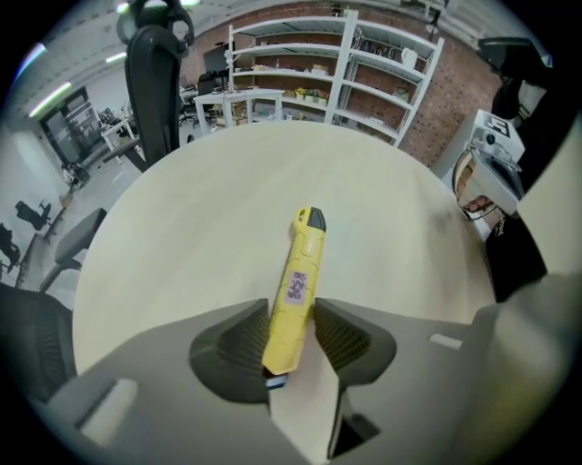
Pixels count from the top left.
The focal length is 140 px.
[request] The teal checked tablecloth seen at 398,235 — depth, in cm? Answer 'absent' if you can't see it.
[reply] absent
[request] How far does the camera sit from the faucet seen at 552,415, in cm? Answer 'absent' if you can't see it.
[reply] absent
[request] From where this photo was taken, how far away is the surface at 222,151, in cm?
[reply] 23.6 cm
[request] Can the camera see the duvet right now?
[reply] no
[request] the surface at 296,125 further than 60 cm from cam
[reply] no
